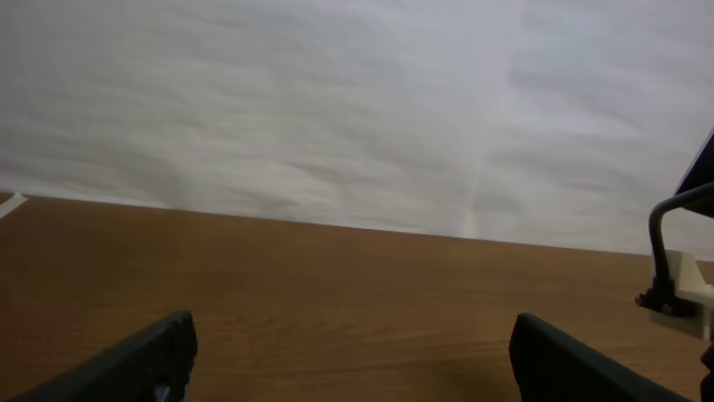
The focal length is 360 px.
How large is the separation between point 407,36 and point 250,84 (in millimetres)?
255

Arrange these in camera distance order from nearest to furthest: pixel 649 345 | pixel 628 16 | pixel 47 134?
pixel 649 345 < pixel 628 16 < pixel 47 134

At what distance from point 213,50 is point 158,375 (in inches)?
22.02

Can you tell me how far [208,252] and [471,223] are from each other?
0.471m

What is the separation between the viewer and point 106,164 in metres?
0.620

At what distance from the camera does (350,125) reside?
1.990 ft

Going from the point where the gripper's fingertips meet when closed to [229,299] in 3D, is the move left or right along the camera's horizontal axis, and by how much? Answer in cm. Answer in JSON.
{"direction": "left", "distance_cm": 15.2}

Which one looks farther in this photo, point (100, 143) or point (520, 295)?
point (100, 143)

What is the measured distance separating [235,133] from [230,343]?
34.7 centimetres

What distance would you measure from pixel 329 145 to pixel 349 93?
9.4 cm

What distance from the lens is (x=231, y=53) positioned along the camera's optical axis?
549mm

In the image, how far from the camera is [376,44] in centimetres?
55.2

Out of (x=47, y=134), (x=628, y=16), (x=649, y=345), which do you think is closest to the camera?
(x=649, y=345)

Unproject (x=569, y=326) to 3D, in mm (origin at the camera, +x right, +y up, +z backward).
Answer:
(301, -170, -490)

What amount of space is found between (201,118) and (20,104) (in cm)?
28.2

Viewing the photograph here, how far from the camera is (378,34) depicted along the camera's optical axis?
0.546m

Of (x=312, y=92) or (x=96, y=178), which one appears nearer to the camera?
(x=312, y=92)

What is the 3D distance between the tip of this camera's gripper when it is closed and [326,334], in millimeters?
348

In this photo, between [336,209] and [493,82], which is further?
[336,209]

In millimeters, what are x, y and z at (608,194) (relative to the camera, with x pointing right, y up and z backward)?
(489, 13, -675)

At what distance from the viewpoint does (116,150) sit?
0.609 meters

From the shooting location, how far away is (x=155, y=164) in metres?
0.623

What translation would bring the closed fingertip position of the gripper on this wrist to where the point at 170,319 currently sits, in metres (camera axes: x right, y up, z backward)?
(-0.045, 0.006, 0.007)

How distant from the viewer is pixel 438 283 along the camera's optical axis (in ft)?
1.804

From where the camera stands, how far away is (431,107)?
1.962ft

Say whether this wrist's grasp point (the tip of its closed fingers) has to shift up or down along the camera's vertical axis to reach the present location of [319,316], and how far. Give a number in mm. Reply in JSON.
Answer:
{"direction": "down", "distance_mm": 107}

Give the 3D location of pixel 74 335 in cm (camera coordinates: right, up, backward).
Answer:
(-29.0, -14.1, -37.8)
